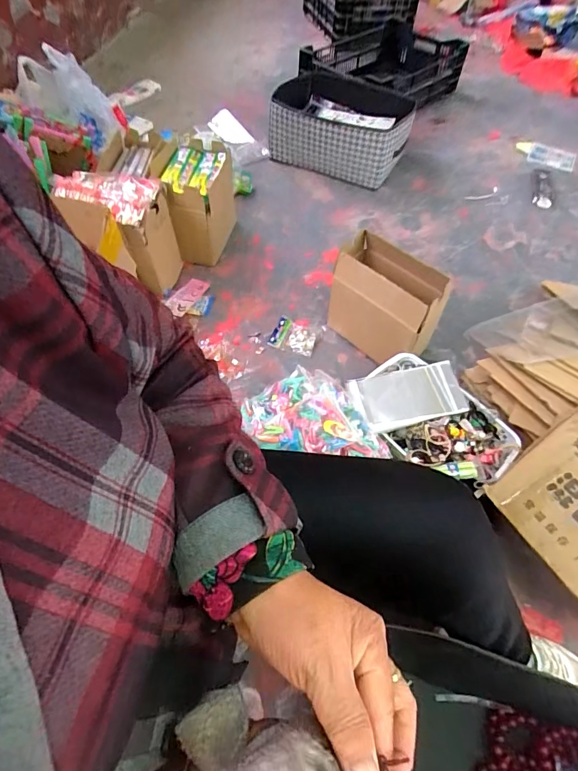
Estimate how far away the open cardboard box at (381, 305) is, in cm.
94.9
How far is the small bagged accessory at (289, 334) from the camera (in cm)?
101.7
